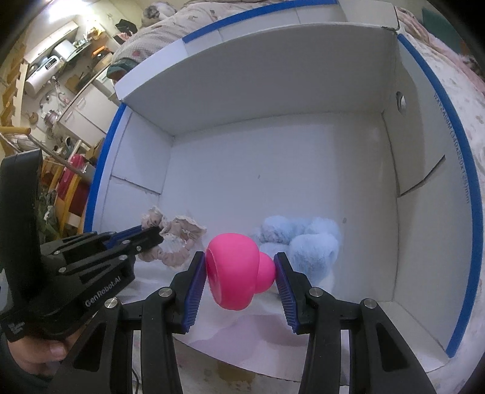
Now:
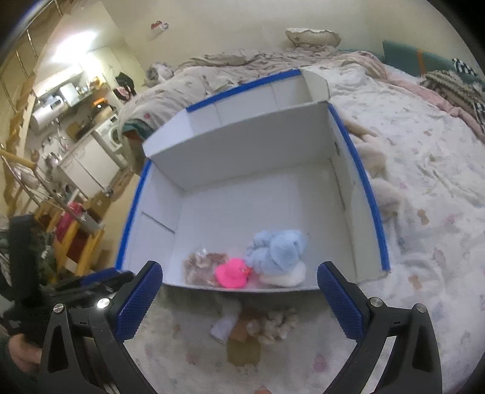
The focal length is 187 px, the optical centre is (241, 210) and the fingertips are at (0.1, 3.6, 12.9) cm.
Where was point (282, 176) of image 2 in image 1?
[312, 126]
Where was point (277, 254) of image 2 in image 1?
[297, 264]
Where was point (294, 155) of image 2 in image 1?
[331, 97]
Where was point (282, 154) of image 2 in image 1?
[314, 94]
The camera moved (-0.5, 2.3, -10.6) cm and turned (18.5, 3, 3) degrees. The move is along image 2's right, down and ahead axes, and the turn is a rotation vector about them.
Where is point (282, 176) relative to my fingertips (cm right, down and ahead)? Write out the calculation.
In image 1: (312, 126)
Lens distortion: too large to triangulate
Depth by eye ≈ 32.8 cm
Right of the camera ≈ 7.6 cm
Down from the camera ≈ -6.1 cm
From the fingertips = (right, down, depth) − fingertips = (7.6, -6.1, 32.8) − (0.1, 3.6, 12.9) = (7.5, -9.7, 19.9) cm
Would closing now pinch that exact spot? no
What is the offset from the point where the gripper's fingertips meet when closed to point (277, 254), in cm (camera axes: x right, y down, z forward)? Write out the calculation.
In image 1: (297, 264)
Lens distortion: small
With the camera's turn undone = (297, 264) rotated by (-18.5, -3, -3) degrees = (299, 334)
Disparity in y = 334 − 254 = 80 px
Pixels from centre = 334 − 210 = 124 px
Depth = (focal length × move down − pixels from centre × move ahead) / disparity = (187 × 2.3 − 124 × (-10.6)) / 80 = (430.1 − (-1314.4)) / 80 = 1744.5 / 80 = 21.8 cm
Right of the camera ≈ 4.3 cm
Down from the camera ≈ 5.3 cm
From the fingertips = (right, down, depth) − fingertips = (4.3, 5.3, 21.8) − (0.1, 3.6, 12.9) = (4.2, 1.7, 8.9) cm
Would closing now pinch that exact spot? no
